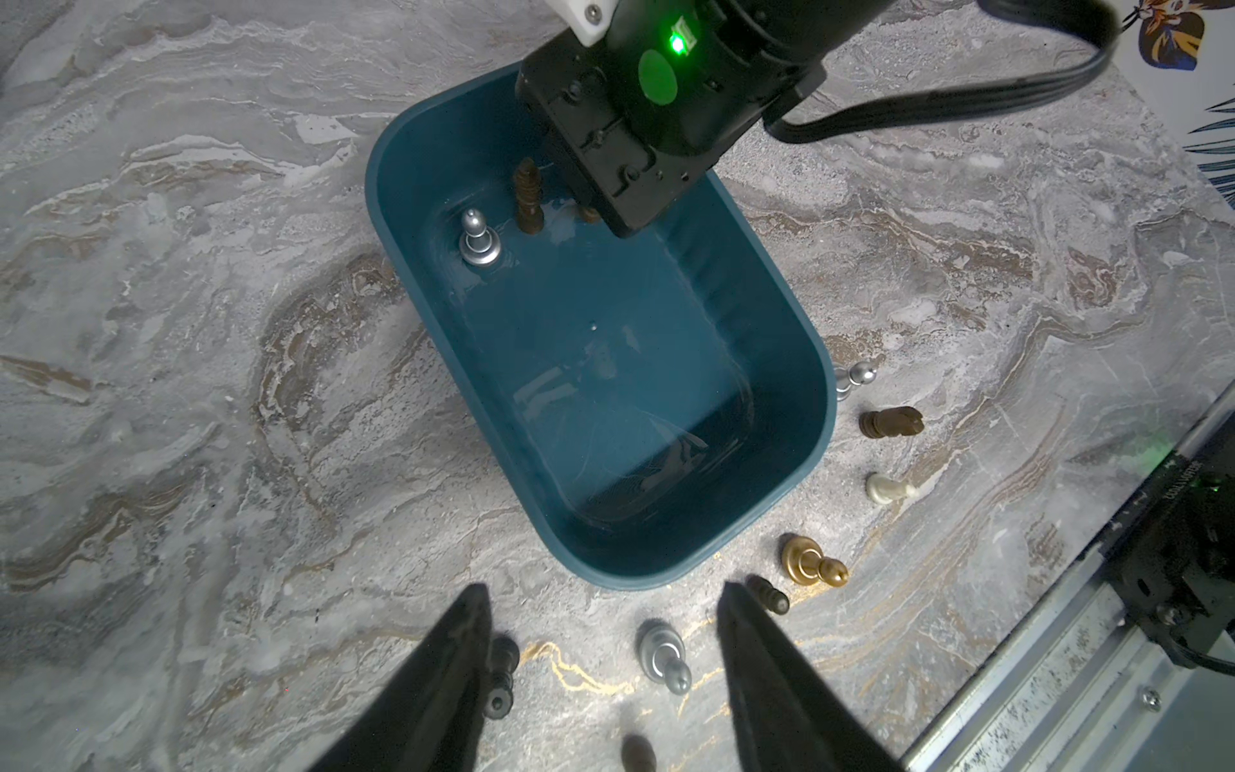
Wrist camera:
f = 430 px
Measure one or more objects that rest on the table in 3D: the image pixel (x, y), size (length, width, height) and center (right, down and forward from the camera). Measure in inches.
1. white chess piece: [880, 488]; [0.6, 0.5, 1.1]; [6.4, 2.2, 10.5] in

